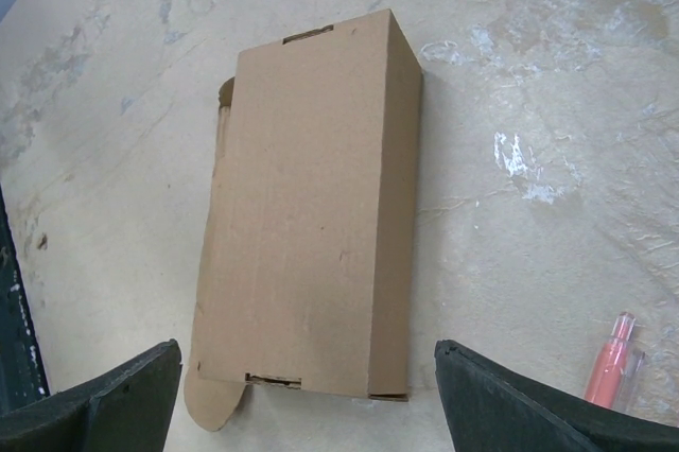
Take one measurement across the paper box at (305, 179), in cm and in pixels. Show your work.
True size ≈ 17.9 cm
Edges: (297, 389), (312, 29)
Size in pixels = sqrt((312 - 297)^2 + (389 - 29)^2) = 360 px
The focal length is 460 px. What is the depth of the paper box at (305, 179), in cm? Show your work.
Depth = focal length * true size / size in pixels = 460 * 17.9 / 360 = 22.9 cm
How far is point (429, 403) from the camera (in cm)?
21.7
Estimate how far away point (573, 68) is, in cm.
22.0
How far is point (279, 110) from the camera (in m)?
0.24
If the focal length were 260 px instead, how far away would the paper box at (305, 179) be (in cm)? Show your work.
Depth = focal length * true size / size in pixels = 260 * 17.9 / 360 = 12.9 cm
